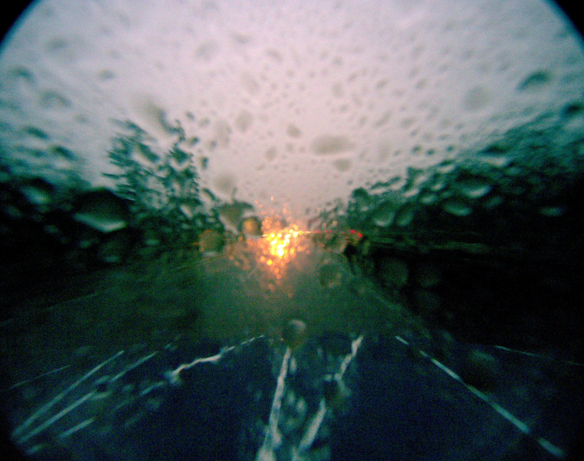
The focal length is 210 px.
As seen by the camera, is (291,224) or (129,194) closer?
(291,224)

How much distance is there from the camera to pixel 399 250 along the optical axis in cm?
835

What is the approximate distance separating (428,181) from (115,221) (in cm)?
5441

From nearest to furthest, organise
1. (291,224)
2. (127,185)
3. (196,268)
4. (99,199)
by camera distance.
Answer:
1. (291,224)
2. (196,268)
3. (99,199)
4. (127,185)

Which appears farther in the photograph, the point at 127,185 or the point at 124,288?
the point at 127,185

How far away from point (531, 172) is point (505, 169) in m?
9.13

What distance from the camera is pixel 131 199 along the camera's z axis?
46744mm

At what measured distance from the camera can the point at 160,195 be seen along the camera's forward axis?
47999mm

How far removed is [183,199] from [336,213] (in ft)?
173

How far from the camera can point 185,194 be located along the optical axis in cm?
5250

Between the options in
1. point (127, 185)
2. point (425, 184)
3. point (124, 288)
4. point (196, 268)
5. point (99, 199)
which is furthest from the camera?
point (127, 185)

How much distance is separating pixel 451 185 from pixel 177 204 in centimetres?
6567

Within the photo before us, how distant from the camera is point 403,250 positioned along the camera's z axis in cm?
831

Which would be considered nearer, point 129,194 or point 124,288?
point 124,288

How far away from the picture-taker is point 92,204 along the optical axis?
13606 millimetres

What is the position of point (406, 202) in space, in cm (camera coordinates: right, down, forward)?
(3614, -961, 6533)

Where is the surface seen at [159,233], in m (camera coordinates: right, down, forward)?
(-27.56, 0.10, 42.20)

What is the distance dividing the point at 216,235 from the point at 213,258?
36673 mm

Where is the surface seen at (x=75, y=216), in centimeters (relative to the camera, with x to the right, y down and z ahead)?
(-1421, -104, 1338)

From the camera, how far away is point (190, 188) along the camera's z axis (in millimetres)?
50115

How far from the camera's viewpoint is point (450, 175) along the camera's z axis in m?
39.7

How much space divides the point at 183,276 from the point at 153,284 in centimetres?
124

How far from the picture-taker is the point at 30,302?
5565 millimetres
